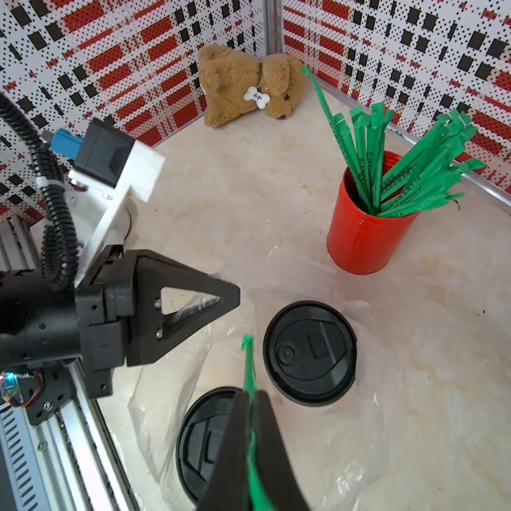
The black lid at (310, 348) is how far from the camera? about 259 mm
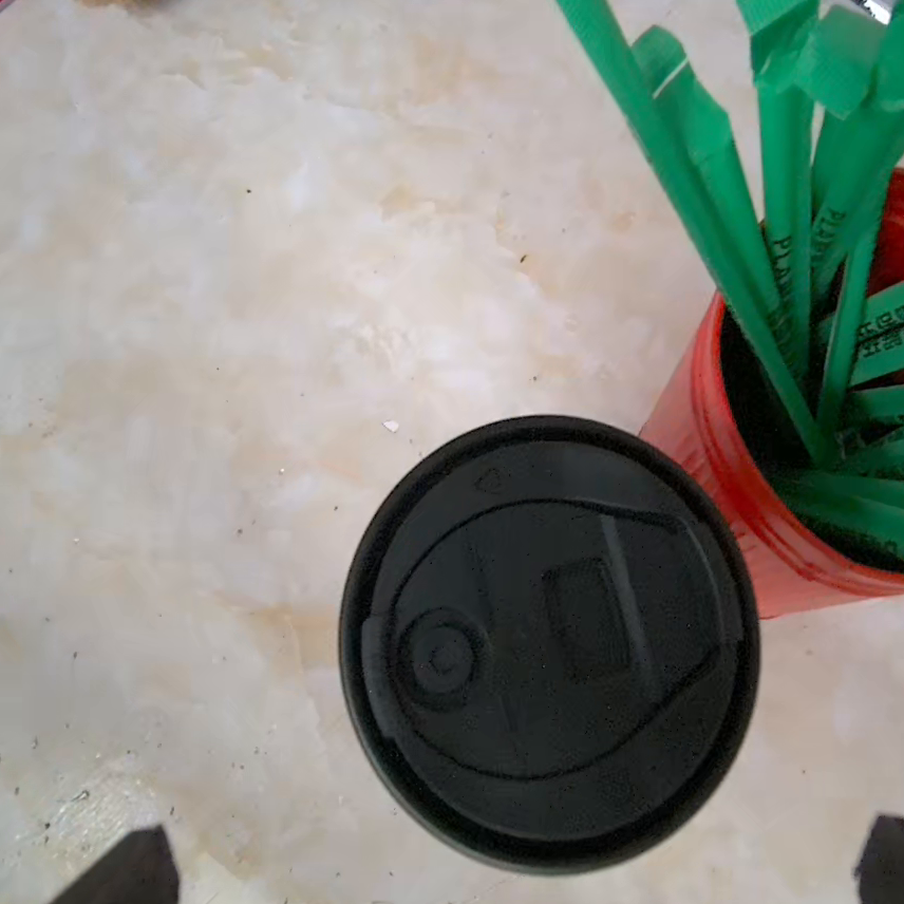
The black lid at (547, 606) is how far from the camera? about 140 mm
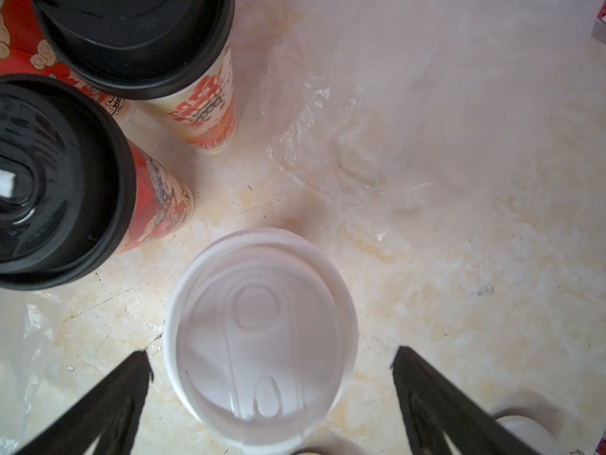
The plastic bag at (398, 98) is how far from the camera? about 293 mm
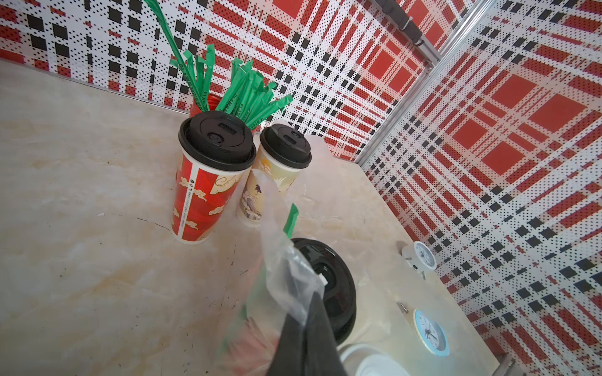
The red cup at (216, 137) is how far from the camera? about 236 mm
